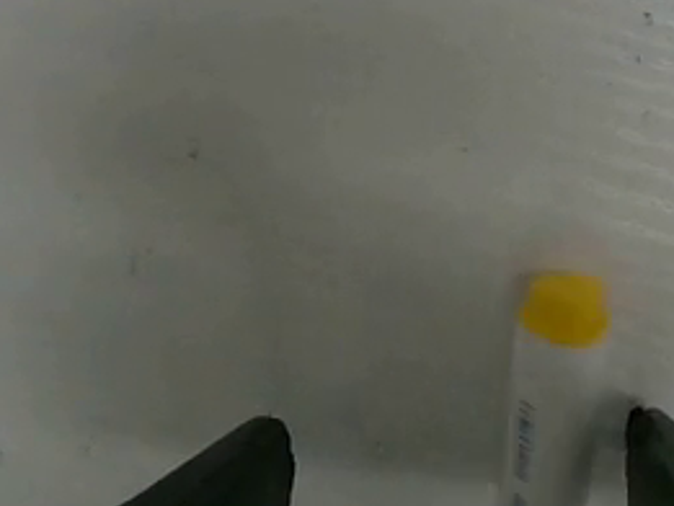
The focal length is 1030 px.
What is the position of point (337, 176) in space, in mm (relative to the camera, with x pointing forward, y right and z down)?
(142, 0, -10)

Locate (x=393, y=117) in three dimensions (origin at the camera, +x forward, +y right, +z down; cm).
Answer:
(13.8, 0.8, -1.8)

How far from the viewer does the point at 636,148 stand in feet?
0.43

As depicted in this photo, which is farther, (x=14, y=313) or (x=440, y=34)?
(x=14, y=313)

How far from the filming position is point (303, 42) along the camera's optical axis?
138 mm

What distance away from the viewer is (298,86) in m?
0.14

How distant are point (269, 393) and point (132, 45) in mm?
53

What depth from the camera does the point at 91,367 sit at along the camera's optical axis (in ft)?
0.52

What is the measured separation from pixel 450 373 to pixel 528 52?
0.153 feet

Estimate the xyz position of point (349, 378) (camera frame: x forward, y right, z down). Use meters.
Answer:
(0.151, 0.002, 0.018)

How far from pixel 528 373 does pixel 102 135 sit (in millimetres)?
68

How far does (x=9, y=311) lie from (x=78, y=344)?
11mm

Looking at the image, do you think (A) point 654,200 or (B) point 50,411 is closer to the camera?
(A) point 654,200

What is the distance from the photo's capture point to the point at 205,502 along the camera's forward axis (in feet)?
0.36

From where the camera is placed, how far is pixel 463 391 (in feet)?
0.48

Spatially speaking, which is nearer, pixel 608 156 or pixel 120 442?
pixel 608 156

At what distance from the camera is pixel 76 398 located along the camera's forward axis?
16.1 cm

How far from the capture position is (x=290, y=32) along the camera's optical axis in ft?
0.45

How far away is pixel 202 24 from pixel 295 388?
0.174 ft

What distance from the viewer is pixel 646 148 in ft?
0.43

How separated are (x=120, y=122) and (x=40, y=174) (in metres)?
0.01
